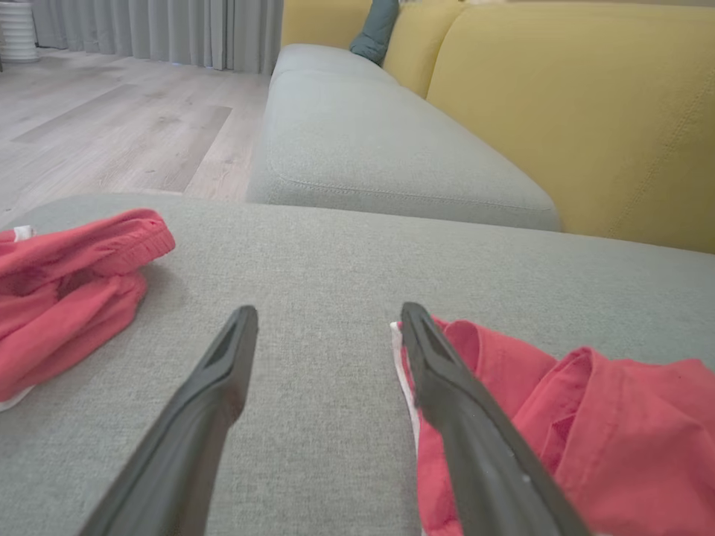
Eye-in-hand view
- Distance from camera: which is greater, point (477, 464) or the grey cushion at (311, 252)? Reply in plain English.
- Of point (477, 464) and the grey cushion at (311, 252), the more distant from the viewpoint is the grey cushion at (311, 252).
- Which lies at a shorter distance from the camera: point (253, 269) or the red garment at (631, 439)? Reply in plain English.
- For point (253, 269) versus the red garment at (631, 439), closer to the camera is the red garment at (631, 439).
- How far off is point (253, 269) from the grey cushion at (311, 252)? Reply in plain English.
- The distance of the grey cushion at (311, 252) from point (253, 269) is about 0.058 m.
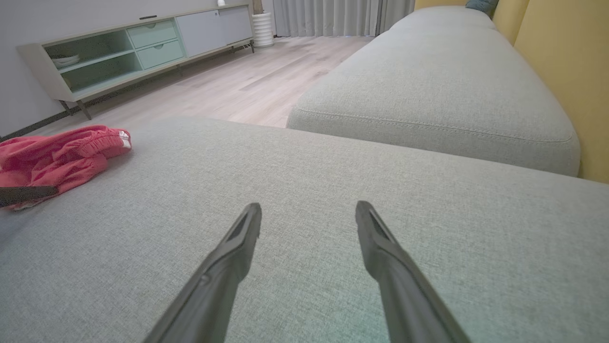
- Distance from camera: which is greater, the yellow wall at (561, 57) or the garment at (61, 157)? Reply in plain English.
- Of the yellow wall at (561, 57) and the garment at (61, 157), the more distant from the viewpoint is the yellow wall.
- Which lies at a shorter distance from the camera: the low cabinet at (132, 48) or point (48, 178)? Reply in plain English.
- For the low cabinet at (132, 48) versus point (48, 178), closer to the camera is point (48, 178).
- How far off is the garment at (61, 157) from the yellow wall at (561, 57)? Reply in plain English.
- The distance of the yellow wall at (561, 57) from the garment at (61, 157) is about 1.015 m.
